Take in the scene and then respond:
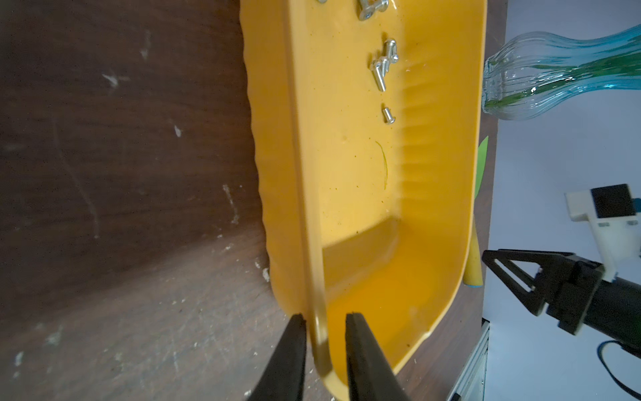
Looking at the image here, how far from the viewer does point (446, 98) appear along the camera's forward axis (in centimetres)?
17.8

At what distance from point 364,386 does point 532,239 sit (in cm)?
58.7

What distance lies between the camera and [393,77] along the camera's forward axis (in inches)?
7.51

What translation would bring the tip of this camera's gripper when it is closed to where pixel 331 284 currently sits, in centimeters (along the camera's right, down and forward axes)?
(0.7, 1.1, 7.4)

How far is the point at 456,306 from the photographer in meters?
0.393

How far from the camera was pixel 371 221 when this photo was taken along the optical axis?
0.193 metres

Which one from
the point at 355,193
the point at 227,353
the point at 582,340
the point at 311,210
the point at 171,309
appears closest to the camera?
the point at 311,210

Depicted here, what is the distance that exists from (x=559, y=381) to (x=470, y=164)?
0.684 m

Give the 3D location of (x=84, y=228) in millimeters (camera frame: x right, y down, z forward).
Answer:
(-92, 11, 87)

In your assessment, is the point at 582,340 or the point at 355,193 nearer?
the point at 355,193

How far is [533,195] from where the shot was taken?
44.9cm

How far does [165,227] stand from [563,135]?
595 millimetres

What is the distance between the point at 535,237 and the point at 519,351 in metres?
0.293

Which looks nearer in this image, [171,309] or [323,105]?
[171,309]

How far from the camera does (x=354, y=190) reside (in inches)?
6.94

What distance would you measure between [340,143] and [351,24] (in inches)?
3.06

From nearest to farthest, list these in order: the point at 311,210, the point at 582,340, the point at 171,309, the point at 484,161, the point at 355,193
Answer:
the point at 311,210 → the point at 171,309 → the point at 355,193 → the point at 484,161 → the point at 582,340

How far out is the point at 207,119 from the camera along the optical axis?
109 mm

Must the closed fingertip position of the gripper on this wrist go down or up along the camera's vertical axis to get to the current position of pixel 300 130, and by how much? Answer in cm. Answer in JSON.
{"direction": "up", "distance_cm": 7.1}

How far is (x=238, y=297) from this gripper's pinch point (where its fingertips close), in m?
0.060

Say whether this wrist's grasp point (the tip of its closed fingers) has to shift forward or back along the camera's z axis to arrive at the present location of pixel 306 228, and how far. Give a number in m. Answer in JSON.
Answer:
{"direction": "back", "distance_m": 0.018}

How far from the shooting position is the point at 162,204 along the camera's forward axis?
10.1 centimetres

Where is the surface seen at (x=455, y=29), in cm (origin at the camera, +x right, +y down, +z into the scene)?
(9.8, -11.7, 16.6)

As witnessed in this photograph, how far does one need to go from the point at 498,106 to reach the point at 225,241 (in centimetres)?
42.5

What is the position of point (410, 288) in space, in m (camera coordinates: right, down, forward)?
(0.069, 0.066, 0.176)

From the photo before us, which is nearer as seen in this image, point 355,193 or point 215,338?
point 215,338

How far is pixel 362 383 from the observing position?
0.062 metres
